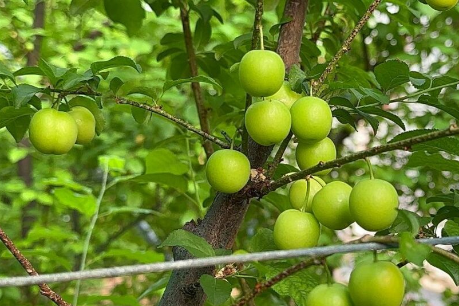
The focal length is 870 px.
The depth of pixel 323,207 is 593 mm.
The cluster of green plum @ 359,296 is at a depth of 529 mm.
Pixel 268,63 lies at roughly 618 mm from the camera.
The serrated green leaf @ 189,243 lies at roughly 609 mm from the camera.
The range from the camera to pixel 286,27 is 772 mm.
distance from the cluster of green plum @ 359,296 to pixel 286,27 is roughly 323 mm
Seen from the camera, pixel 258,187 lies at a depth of 675 mm.
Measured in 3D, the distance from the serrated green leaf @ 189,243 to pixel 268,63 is 138 mm.
